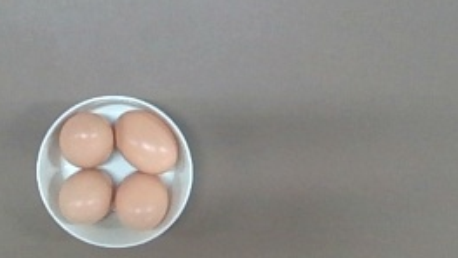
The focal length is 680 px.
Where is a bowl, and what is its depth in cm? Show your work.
Pixel: (107, 234)
Endpoints: (37, 171), (192, 171)
Size in the image = 192 − 37 = 155 px
Physical size ≈ 12.1 cm
Depth = focal length × physical size ÷ size in the image = 680 × 12.1 ÷ 155 = 53.1 cm
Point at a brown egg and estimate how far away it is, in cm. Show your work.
Pixel: (145, 138)
Endpoints: (120, 116), (171, 166)
Size in the image = √((171 − 120)² + (166 − 116)²) = 71 px
Physical size ≈ 5.6 cm
Depth = focal length × physical size ÷ size in the image = 680 × 5.6 ÷ 71 = 53.6 cm
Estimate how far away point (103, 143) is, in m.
0.514
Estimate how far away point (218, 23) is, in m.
0.546
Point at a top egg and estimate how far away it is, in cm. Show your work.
Pixel: (86, 131)
Endpoints: (86, 112), (86, 166)
Size in the image = 166 − 112 = 54 px
Physical size ≈ 4.1 cm
Depth = focal length × physical size ÷ size in the image = 680 × 4.1 ÷ 54 = 51.6 cm
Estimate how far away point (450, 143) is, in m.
0.561
